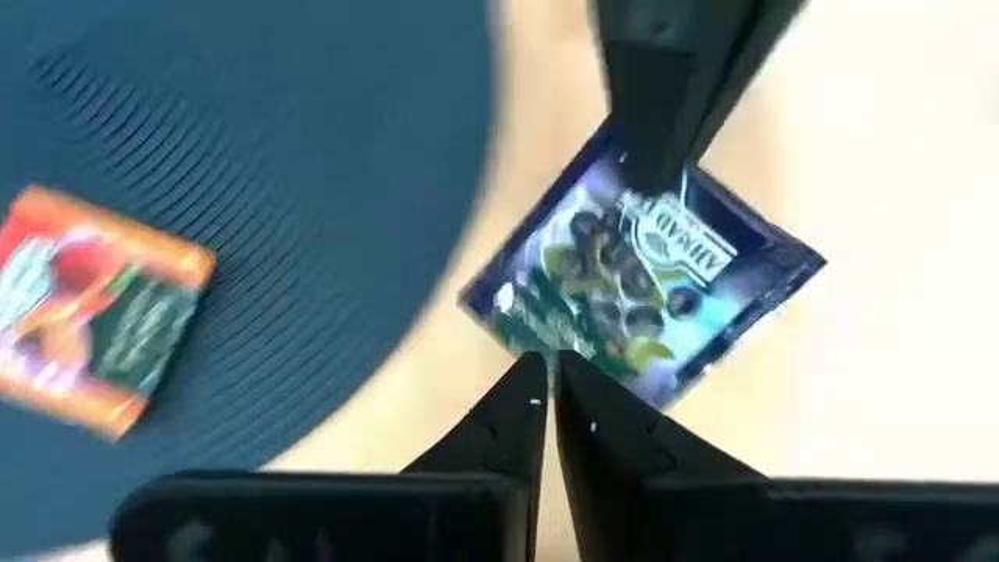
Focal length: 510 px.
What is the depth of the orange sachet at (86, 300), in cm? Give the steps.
Physical span ≈ 7.3 cm
Opposite edges: (43, 412), (119, 216)
Apparent span = √((119 − 43)² + (412 − 216)²) = 210 px
Depth = focal length × physical span / apparent span = 510 × 7.3 / 210 = 17.7 cm
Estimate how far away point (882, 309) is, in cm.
21.1
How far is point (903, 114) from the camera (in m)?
0.23
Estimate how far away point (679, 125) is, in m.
0.12
